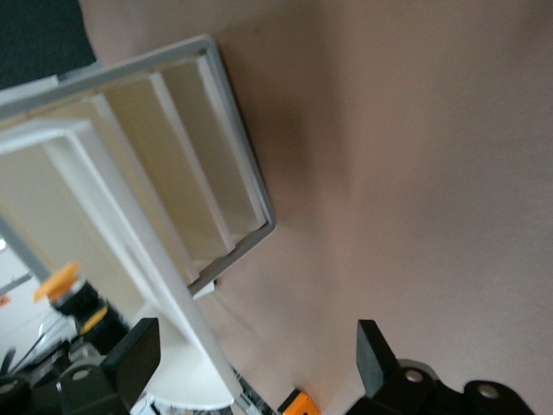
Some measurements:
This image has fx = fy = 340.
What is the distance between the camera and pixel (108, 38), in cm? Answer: 61.9 centimetres
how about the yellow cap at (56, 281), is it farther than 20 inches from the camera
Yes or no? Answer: No
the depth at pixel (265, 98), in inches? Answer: 15.6 inches
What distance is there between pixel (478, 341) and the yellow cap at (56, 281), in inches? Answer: 17.5 inches
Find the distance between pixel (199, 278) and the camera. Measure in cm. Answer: 45.6 centimetres
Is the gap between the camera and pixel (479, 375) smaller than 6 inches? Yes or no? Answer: No
